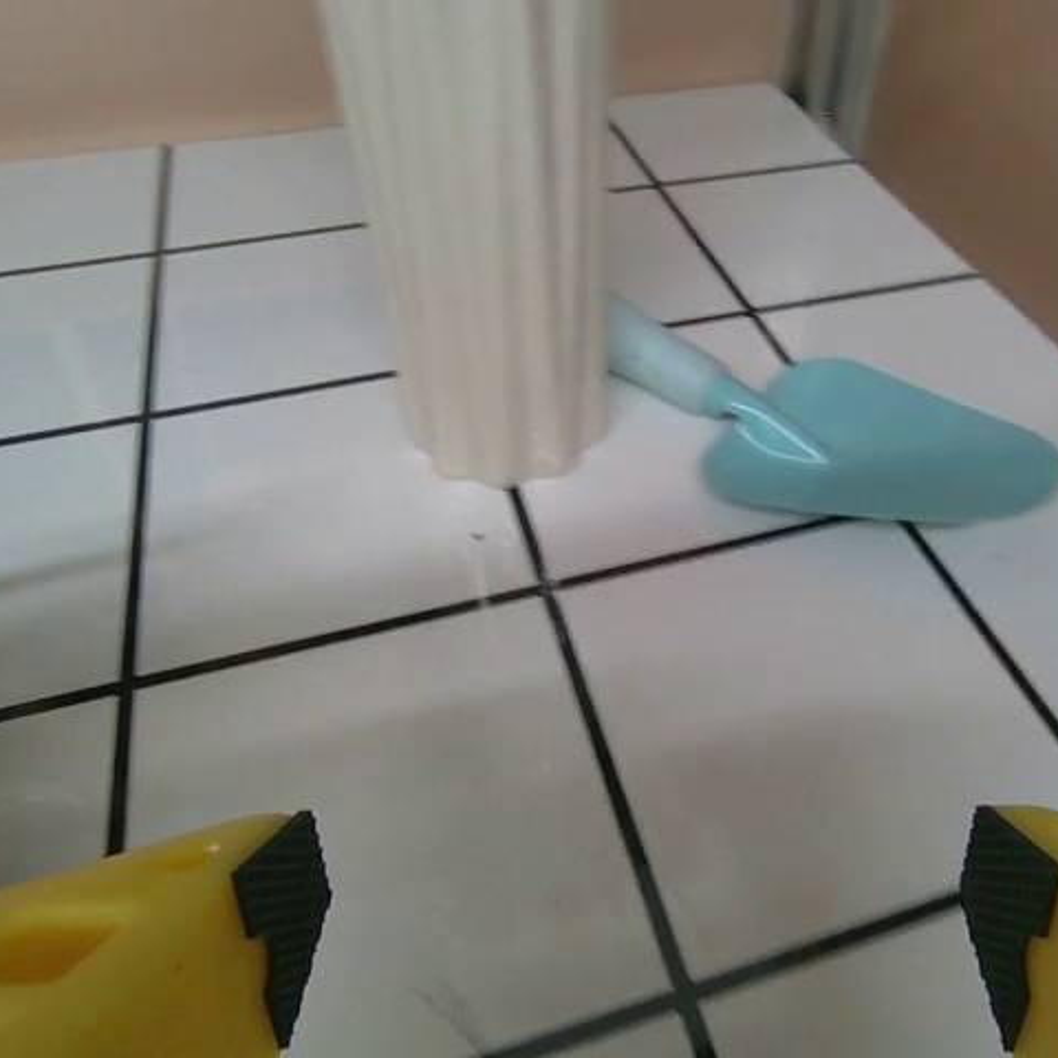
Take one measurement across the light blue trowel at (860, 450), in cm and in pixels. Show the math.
Real size ≈ 11.9 cm
Endpoints: (648, 393), (1046, 500)
Size in the image = √((1046 − 648)² + (500 − 393)²) = 412 px
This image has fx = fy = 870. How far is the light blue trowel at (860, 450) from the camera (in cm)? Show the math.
Depth = focal length × real size / size in the image = 870 × 11.9 / 412 = 25.1 cm
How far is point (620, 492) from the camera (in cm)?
24.5
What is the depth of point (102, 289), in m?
0.31
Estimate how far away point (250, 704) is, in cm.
19.7
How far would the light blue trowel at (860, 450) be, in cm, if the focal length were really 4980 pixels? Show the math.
Depth = focal length × real size / size in the image = 4980 × 11.9 / 412 = 143.8 cm
